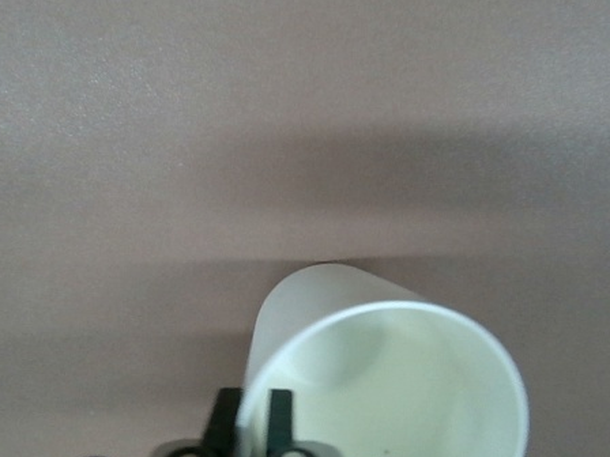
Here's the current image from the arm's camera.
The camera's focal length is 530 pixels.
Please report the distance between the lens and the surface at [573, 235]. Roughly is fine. 217 mm
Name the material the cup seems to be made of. The cup seems to be made of smooth plastic, though it could be another smooth material.
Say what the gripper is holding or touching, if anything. The gripper's dark fingers are at the rim of a white cup, with one inside it and one outside.
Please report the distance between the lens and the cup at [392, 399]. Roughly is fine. 200 mm
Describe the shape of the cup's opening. The cup's opening is round.
